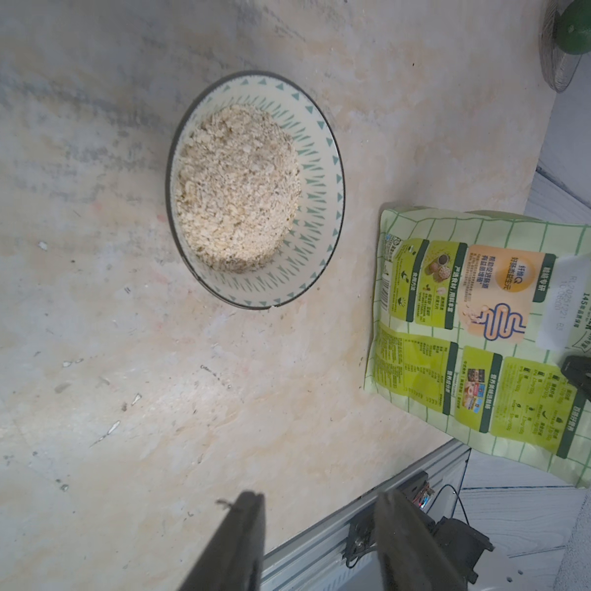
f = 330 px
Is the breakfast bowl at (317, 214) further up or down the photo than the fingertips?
up
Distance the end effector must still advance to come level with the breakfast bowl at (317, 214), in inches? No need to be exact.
7 in
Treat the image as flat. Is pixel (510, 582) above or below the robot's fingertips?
below
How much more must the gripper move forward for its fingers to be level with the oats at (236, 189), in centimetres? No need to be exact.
13 cm
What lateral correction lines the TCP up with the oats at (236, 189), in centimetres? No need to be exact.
left: 4 cm
